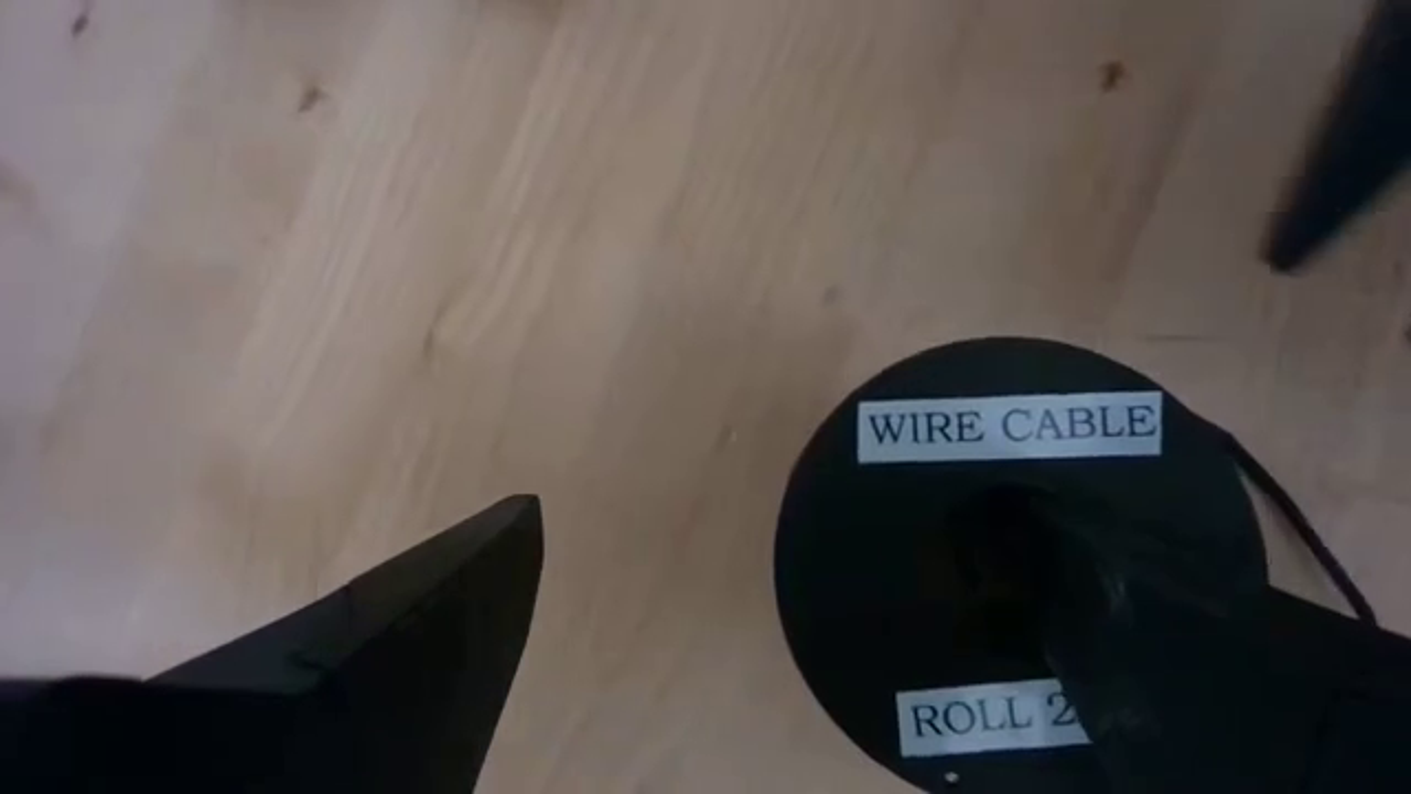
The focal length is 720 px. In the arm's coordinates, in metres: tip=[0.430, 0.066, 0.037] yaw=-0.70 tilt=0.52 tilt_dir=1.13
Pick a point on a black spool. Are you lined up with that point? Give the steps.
Black spool: at (885, 550)
Where the gripper would land: (776, 527)
Gap right in the image: about 0.016 m
Gap up in the image: about -0.004 m
Image right, in the arm's axes = (cos(yaw), sin(yaw)) = (cos(-0.70), sin(-0.70)) = (0.765, -0.644)
Image up, in the arm's axes = (-sin(yaw), cos(yaw)) = (0.644, 0.765)
Move = gap right * image right + gap up * image up = 0.016 * (0.765, -0.644) + (-0.004) * (0.644, 0.765) = (0.010, -0.013) m
Target = tip + move = (0.430, 0.066) + (0.010, -0.013) = (0.440, 0.053) m
Length of the move = sqrt(0.010^2 + (-0.013)^2) = 0.016 m
Lined up (within 0.02 m)? 0.016 < 0.02, so yes
